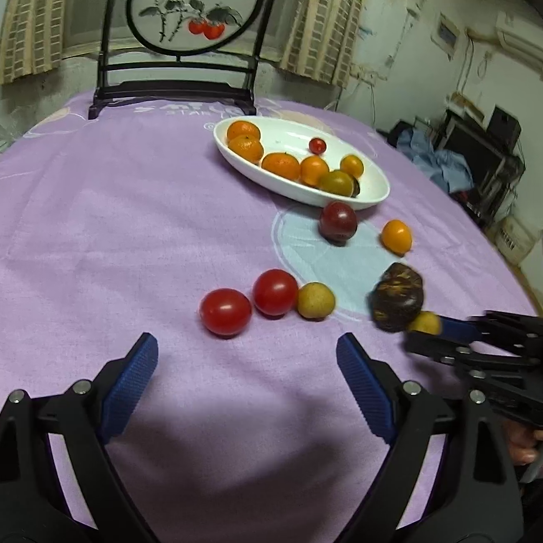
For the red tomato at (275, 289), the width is 0.029 m.
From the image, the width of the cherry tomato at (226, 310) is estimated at 0.029 m.
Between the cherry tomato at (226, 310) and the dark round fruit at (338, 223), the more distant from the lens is the dark round fruit.
